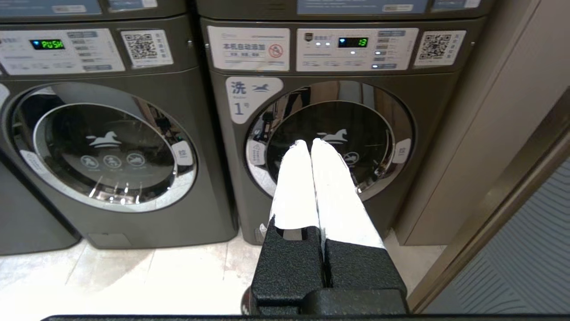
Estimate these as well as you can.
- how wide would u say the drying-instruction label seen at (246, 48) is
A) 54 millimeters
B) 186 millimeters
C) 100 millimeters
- C)
